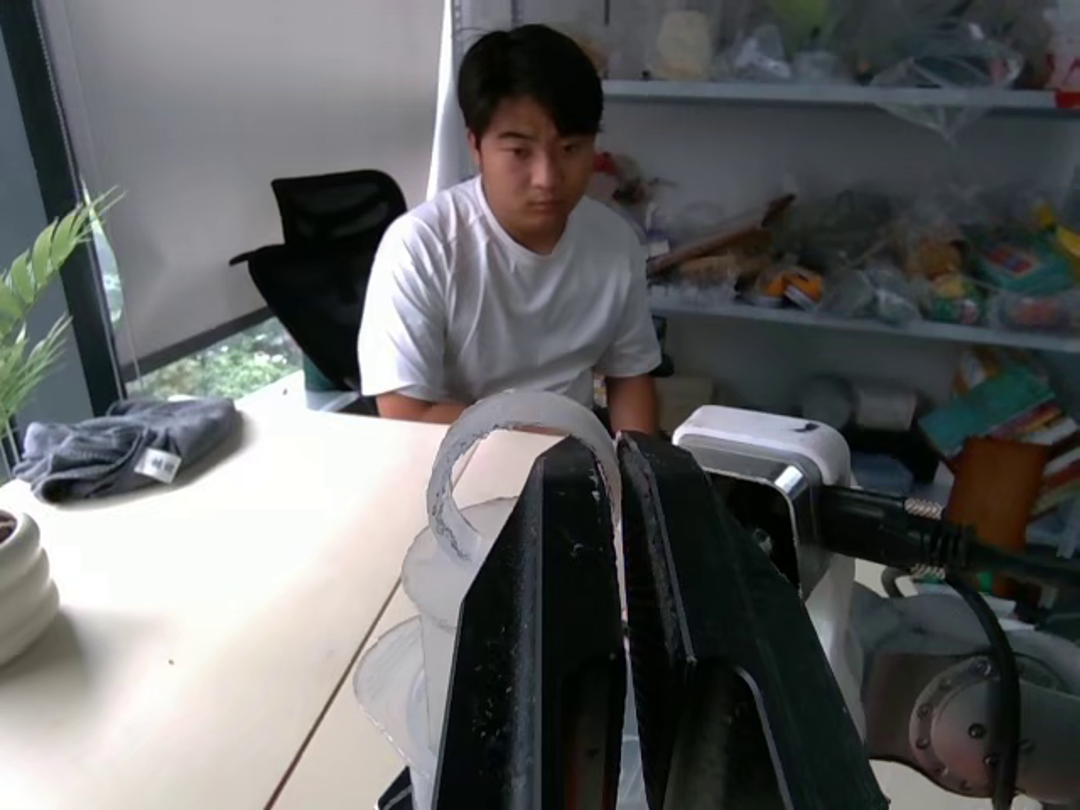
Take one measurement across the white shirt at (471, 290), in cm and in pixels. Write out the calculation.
Actual size: about 45.0 cm
Edges: (369, 289), (646, 293)
Size in the image = sqrt((646 - 369)^2 + (293 - 289)^2) = 277 px
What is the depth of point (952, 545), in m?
0.144
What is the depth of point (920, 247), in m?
1.499
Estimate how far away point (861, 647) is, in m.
0.221
